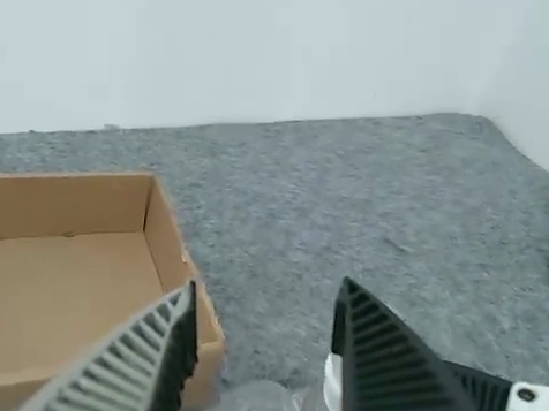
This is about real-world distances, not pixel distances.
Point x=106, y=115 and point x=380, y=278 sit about 30 cm from each other.
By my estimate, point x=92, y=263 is 34 cm from the camera.
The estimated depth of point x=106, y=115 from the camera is 49 cm.
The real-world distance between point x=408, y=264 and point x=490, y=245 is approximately 9 cm.
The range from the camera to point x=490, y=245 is 43 cm.
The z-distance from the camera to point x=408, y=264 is 39 cm.
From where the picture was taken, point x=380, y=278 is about 38 cm away.
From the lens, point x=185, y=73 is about 50 cm away.
